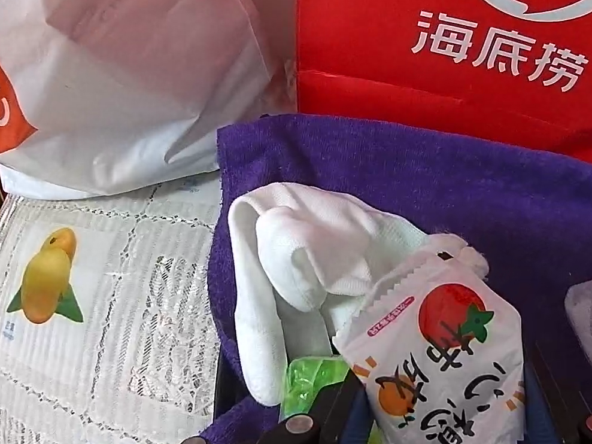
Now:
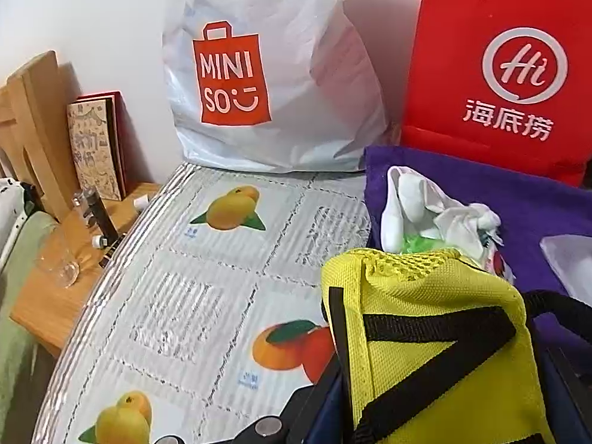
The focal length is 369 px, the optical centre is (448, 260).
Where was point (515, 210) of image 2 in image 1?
[511, 218]
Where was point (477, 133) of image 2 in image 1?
[442, 77]
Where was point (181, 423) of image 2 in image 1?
out of view
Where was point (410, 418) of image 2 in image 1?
out of view
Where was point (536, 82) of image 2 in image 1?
out of view
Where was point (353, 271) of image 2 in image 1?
moved
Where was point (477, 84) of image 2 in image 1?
out of view
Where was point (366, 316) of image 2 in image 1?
out of view
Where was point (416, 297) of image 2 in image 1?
out of view
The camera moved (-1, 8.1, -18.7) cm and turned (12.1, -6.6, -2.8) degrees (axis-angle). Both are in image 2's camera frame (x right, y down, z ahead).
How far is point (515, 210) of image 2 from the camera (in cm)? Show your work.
In image 1: (511, 218)
Lens distortion: small
With the camera's turn undone = (511, 218) rotated by (-12.1, 6.6, 2.8) degrees = (556, 300)
Parallax in y = 300 − 210 = 90 px
Pixels from centre = 300 − 260 = 40 px
Depth = (focal length × move down − pixels from centre × move ahead) ÷ parallax = (369 × 8.1 − 40 × (-18.7)) ÷ 90 = (2988.9 − (-748)) ÷ 90 = 3736.9 ÷ 90 = 41.5 cm
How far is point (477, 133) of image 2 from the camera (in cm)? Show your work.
In image 1: (442, 77)
Lens distortion: too large to triangulate
Depth by eye ≈ 39.3 cm
